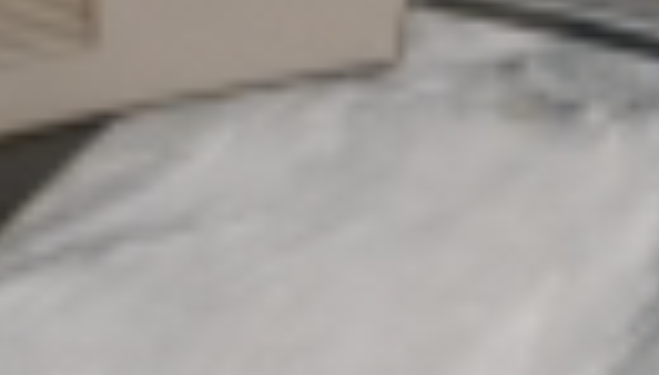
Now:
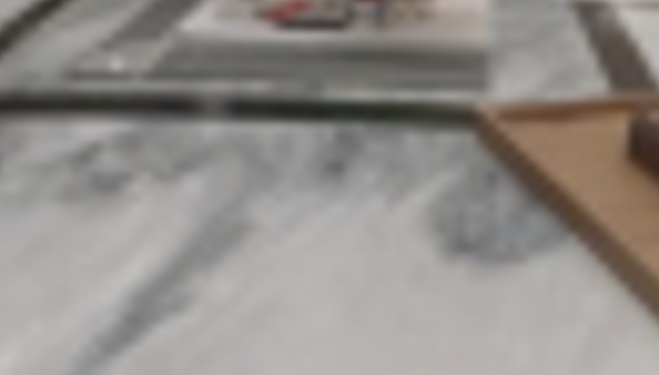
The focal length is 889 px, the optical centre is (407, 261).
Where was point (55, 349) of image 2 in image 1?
[591, 316]
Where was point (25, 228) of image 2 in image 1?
[473, 142]
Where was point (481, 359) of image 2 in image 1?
out of view
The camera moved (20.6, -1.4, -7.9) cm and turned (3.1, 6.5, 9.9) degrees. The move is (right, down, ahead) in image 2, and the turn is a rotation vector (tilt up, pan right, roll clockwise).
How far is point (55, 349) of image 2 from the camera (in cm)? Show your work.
In image 1: (591, 316)
Lens distortion: too large to triangulate
Depth ≈ 40.6 cm
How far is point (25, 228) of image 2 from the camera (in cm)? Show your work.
In image 1: (473, 142)
Lens distortion: too large to triangulate
Depth ≈ 50.0 cm
